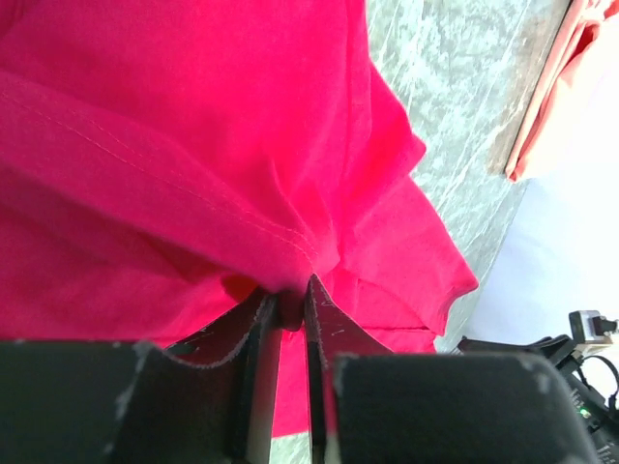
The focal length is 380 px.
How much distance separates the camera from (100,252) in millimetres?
143

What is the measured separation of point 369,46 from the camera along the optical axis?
21.6cm

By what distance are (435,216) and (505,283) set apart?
1.743 ft

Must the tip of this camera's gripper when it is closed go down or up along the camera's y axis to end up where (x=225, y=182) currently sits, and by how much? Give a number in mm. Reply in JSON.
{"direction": "up", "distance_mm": 41}

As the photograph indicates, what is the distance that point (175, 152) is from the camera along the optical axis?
0.145 meters

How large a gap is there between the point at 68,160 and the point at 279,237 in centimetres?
7.8

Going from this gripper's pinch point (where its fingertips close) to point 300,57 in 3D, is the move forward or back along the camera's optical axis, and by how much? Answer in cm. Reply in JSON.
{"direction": "forward", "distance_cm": 2.4}

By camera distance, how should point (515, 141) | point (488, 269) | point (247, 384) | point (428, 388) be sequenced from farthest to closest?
point (488, 269) → point (515, 141) → point (247, 384) → point (428, 388)

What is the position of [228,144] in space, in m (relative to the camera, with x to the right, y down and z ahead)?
(-0.034, -0.039, 0.164)

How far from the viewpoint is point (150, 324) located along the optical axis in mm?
169

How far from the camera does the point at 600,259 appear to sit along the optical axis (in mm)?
667

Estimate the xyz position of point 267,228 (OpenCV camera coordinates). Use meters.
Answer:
(-0.017, -0.002, 0.158)

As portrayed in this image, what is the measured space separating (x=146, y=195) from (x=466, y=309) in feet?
2.431

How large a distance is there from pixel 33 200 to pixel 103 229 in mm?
25

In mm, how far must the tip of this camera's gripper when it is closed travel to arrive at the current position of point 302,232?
39

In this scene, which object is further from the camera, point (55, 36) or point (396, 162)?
point (396, 162)

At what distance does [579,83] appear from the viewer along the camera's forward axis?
1.605ft

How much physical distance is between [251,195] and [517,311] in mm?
784

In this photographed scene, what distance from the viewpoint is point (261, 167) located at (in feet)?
0.578

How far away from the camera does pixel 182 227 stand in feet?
0.474

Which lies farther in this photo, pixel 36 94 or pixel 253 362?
pixel 36 94

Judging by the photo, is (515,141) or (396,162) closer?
(396,162)

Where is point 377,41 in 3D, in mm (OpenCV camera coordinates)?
(41, -113, 219)

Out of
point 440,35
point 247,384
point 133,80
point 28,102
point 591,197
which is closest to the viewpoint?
point 247,384

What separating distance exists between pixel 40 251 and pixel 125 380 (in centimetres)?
12.3

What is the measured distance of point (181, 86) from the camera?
0.142 m

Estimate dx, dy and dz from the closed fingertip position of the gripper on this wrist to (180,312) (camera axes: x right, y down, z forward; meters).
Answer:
(-0.054, 0.019, 0.029)
